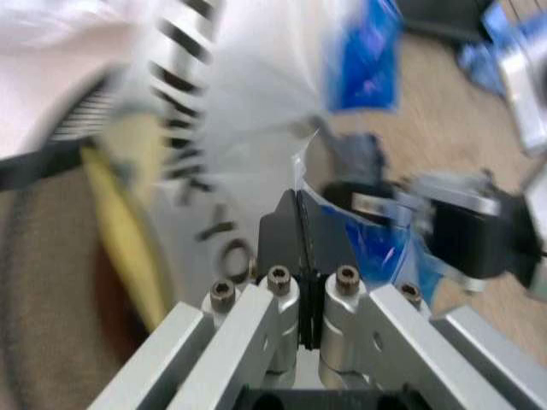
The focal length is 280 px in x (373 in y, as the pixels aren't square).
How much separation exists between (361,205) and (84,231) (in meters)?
0.459

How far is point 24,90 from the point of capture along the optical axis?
1.184 feet

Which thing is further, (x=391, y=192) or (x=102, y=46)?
(x=102, y=46)

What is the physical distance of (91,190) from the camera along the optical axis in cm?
48.9

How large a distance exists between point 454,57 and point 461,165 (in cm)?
42.5

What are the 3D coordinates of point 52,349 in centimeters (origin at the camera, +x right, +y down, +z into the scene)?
(-31.2, 15.1, 39.7)

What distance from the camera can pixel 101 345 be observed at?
0.417 meters

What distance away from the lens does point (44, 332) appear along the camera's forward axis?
0.401m

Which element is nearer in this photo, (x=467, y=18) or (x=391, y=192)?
(x=391, y=192)

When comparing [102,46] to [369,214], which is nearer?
[369,214]

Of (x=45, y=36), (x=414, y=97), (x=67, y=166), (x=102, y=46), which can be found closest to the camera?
(x=45, y=36)

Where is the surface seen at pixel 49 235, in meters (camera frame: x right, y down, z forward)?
(-0.356, 0.032, 0.445)

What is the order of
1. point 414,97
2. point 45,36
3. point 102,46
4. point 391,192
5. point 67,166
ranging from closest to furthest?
point 391,192 → point 45,36 → point 102,46 → point 67,166 → point 414,97

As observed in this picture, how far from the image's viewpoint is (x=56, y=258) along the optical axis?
43.8 centimetres

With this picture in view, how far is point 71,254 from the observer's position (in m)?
0.447

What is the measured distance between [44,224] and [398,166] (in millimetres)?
779

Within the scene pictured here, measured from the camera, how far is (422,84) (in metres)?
0.929

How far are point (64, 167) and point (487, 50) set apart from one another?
4.301 ft

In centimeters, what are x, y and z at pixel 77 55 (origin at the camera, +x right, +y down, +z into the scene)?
(-25.7, -15.2, 36.6)

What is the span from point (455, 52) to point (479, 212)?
120.1 cm

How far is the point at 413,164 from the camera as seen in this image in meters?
0.769

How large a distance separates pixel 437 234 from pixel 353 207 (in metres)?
0.060

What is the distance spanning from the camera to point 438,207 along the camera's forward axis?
165 mm
